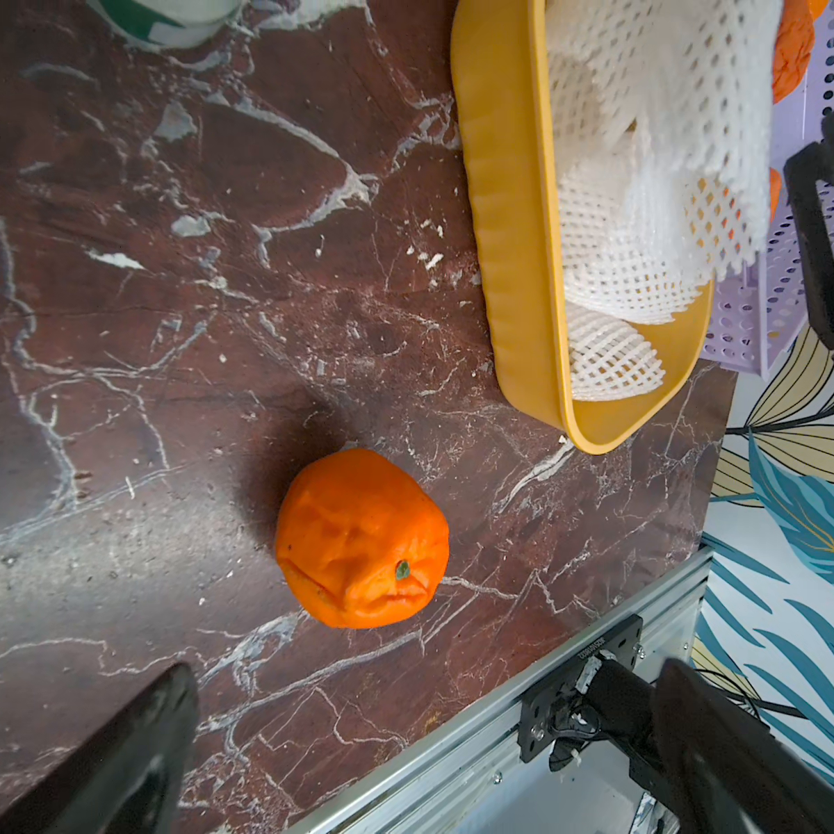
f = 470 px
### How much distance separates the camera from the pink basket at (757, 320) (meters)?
0.348 meters

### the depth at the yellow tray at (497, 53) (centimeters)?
19.3 centimeters

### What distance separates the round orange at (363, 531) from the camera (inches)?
7.3 inches

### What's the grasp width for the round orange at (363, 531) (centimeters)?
6.7 centimeters

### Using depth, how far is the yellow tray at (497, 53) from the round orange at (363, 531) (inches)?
7.5 inches

